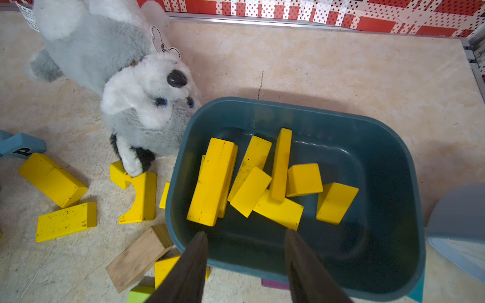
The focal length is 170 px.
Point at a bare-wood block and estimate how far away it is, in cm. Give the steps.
Position in the image: (127, 268)
Opposite edges: (129, 245), (149, 268)
Size in the image = sqrt((149 - 129)**2 + (268 - 245)**2) = 30 px
True size ~ 3.2 cm
Distance from the camera = focal length * true size / size in the image = 170 * 3.2 / 30 = 18.1 cm
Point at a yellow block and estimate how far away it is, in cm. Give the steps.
Position in the image: (71, 220)
Opposite edges: (62, 209), (69, 234)
Size in the image = sqrt((69 - 62)**2 + (234 - 209)**2) = 26 px
True size ~ 3.2 cm
Distance from the camera = focal length * true size / size in the image = 170 * 3.2 / 26 = 20.9 cm
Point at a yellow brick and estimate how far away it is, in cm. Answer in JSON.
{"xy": [336, 199], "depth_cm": 20.1}
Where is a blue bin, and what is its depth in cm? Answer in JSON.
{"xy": [369, 250], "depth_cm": 19.8}
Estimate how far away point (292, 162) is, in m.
0.241
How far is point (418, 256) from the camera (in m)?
0.152
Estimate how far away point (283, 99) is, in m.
0.280
